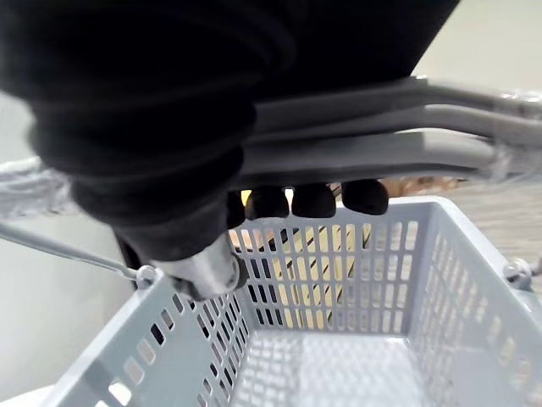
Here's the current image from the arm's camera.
(1) How far from the camera would you say the handle located at (406, 144) is in cm? No need to be exact. Number only.
Solution: 7
(2) Which is farther out, point (495, 292) or point (358, 350)?
Solution: point (358, 350)
(3) Estimate depth: point (452, 297). Answer in cm. No need to be exact. Number only.
Solution: 22
(4) Can you tell me whether point (475, 131) or point (395, 332) is closer to the camera?
Solution: point (475, 131)
(5) Depth reading at point (479, 88) in cm? No need to be exact. Number only.
Solution: 7
